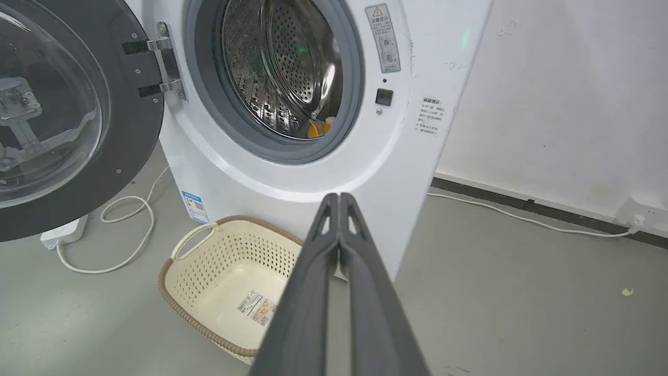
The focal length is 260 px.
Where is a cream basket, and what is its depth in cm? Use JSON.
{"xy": [221, 282], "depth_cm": 63.2}
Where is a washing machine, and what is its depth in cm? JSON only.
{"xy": [295, 93], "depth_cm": 83.6}
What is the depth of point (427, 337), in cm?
56.3
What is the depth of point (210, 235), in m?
0.586
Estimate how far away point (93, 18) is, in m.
0.357
